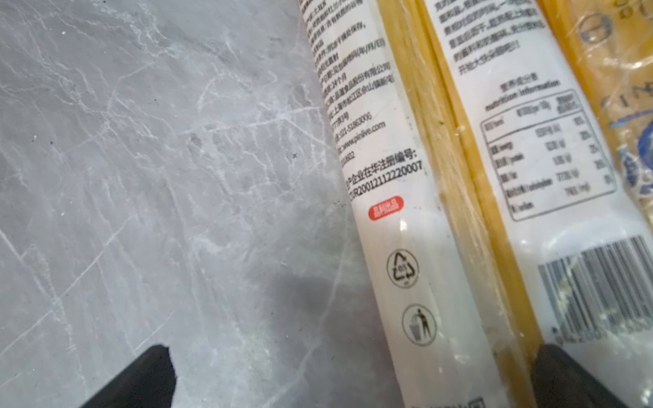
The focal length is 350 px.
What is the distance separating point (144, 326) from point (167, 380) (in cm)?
6.4

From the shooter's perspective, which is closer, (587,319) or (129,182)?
(587,319)

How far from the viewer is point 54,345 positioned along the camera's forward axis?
0.540 ft

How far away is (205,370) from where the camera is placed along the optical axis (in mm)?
149

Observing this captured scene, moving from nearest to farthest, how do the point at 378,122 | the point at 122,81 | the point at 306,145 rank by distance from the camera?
1. the point at 378,122
2. the point at 306,145
3. the point at 122,81

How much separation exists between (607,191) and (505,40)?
1.90 inches

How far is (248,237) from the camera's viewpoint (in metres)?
0.15

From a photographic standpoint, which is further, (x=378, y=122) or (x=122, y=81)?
(x=122, y=81)

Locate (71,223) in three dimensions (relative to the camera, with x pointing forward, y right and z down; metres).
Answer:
(0.170, -0.112, 0.007)

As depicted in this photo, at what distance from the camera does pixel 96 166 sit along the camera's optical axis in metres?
0.17

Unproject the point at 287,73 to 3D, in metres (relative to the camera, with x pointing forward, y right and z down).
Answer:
(0.156, -0.017, -0.056)

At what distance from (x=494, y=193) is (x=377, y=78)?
0.167 ft

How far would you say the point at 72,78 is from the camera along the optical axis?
0.592ft

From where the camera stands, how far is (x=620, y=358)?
84 millimetres

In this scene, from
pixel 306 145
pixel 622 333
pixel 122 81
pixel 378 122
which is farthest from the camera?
pixel 122 81

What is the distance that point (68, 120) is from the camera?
0.583ft

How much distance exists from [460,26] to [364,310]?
0.325ft

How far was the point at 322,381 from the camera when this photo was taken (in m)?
0.14

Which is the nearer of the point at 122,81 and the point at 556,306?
the point at 556,306

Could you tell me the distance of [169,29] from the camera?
0.17m

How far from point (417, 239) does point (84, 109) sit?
16.7 cm

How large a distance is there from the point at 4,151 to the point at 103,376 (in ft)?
0.37

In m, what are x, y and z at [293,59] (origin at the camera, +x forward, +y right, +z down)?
(0.156, -0.014, -0.062)
